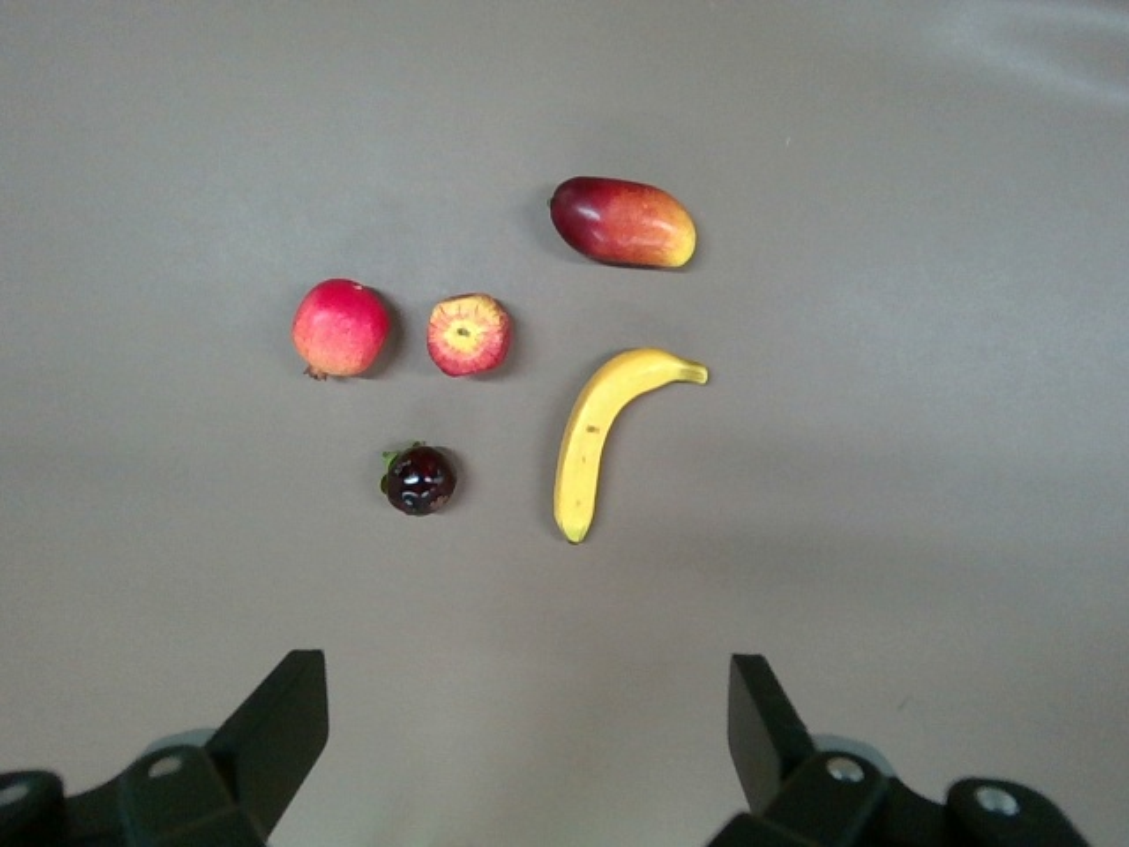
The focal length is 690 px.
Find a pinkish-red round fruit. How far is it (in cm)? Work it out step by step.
Location: (339, 330)
Endpoints: (291, 329), (388, 329)
Size in pixels = 388 - 291 = 97 px
Real size: about 7.5 cm
Depth = focal length * real size / size in pixels = 690 * 7.5 / 97 = 53.4 cm
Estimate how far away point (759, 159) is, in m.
0.582
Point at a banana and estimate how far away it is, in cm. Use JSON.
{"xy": [628, 374], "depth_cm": 57.6}
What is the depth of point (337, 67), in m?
0.576
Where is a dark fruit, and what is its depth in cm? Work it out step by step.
Location: (417, 484)
Endpoints: (383, 490), (455, 469)
Size in pixels = sqrt((455 - 383)^2 + (490 - 469)^2) = 75 px
Real size: about 6.2 cm
Depth = focal length * real size / size in pixels = 690 * 6.2 / 75 = 57.0 cm
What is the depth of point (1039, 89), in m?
0.571
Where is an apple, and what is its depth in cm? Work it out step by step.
Location: (468, 327)
Endpoints: (427, 334), (510, 334)
Size in pixels = 510 - 427 = 83 px
Real size: about 6.6 cm
Depth = focal length * real size / size in pixels = 690 * 6.6 / 83 = 54.9 cm
